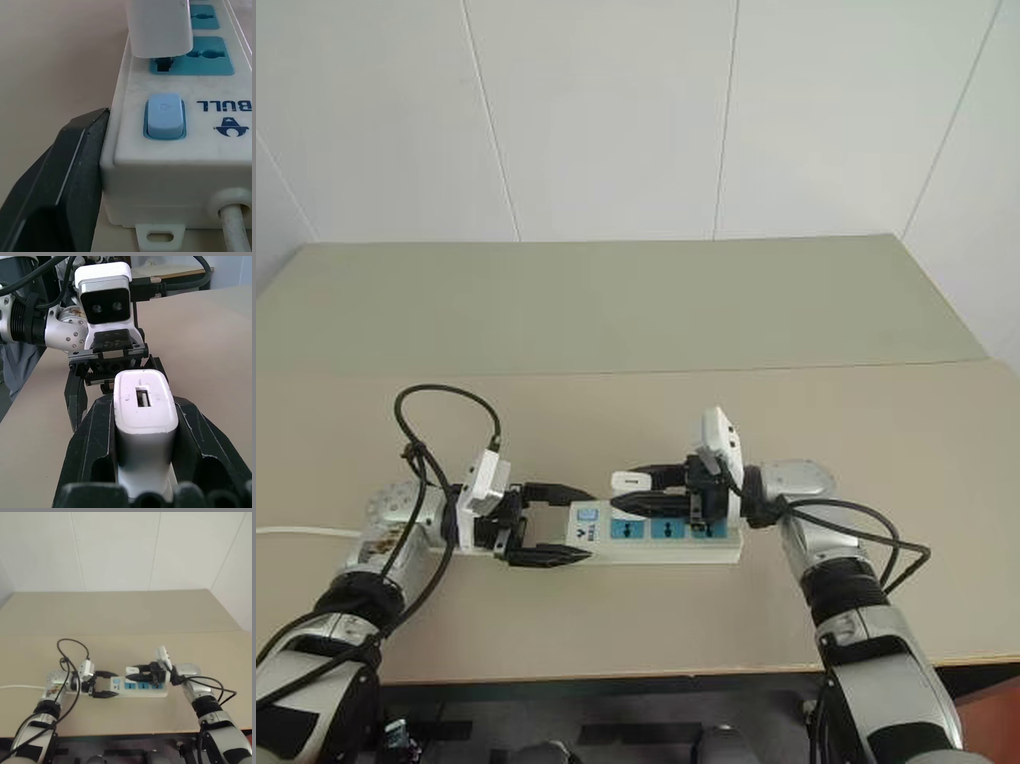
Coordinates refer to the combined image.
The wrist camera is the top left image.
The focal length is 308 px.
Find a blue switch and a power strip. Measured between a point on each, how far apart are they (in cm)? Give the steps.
Blue switch: pixel (165, 118), depth: about 9.3 cm
Power strip: pixel (196, 134), depth: about 9.2 cm
Gap in the image plane: about 1.0 cm
Depth gap = 9.3 - 9.2 = 0.1 cm
Total distance = sqrt(gap in the image plane^2 + depth gap^2) = sqrt(1.0^2 + 0.1^2) = 1.0 cm
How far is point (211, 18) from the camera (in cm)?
16.6
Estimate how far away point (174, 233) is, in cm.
9.9
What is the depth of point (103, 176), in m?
0.086
